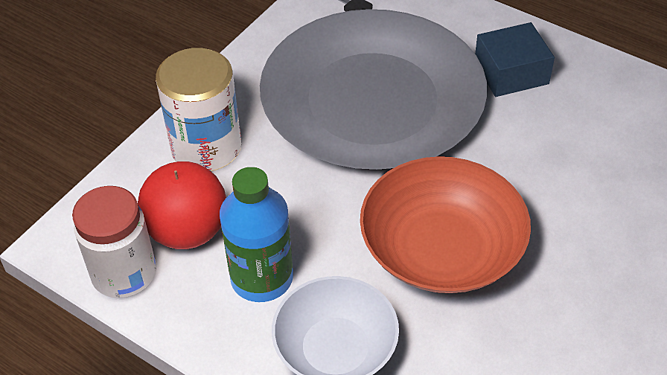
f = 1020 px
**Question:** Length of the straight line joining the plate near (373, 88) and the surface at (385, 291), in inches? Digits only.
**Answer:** 10.3

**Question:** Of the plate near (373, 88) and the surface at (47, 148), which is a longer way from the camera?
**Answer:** surface at (47, 148)

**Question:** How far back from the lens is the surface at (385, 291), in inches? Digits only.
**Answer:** 37.2

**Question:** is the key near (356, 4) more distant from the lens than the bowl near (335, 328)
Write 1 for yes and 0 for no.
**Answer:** 1

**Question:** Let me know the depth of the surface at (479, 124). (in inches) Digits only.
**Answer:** 42.4

